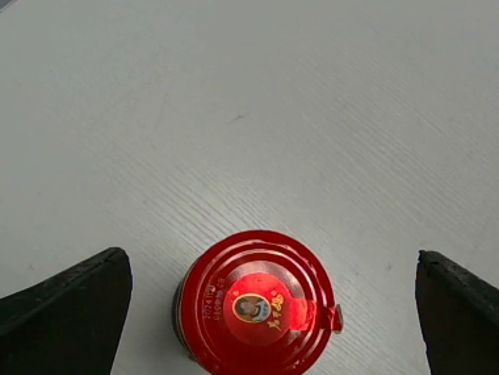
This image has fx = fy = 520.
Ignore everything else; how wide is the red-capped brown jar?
0.065 m
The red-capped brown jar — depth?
0.212 m
